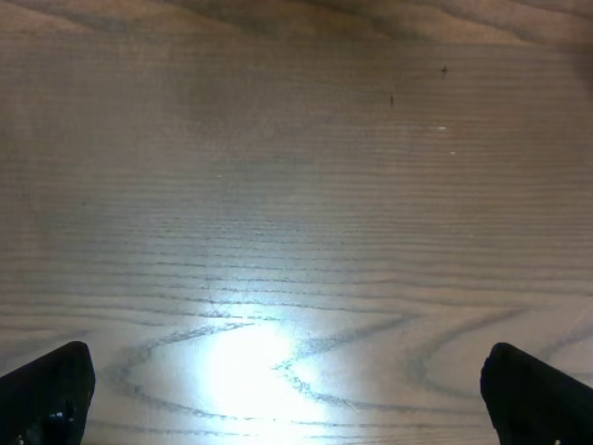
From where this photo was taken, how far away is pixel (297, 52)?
23.9 centimeters
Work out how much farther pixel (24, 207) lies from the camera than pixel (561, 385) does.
16.4 centimeters
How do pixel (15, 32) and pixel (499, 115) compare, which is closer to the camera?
pixel (15, 32)
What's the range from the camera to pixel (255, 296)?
26.6 centimeters
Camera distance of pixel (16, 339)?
25.0 centimeters
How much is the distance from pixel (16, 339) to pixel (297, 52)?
25.2 centimeters
